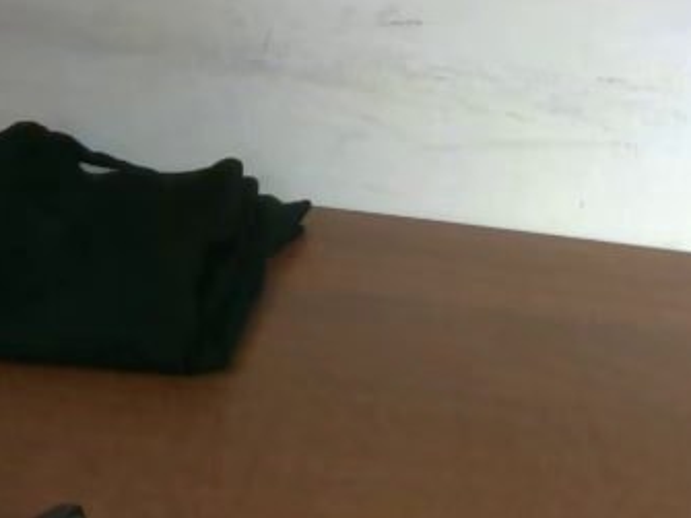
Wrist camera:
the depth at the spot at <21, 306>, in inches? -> 16.6 in
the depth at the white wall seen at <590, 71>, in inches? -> 21.8 in
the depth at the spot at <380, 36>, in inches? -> 22.4 in
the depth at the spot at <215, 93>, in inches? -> 24.2 in
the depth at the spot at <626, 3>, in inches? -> 20.7 in
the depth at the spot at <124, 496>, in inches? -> 12.6 in
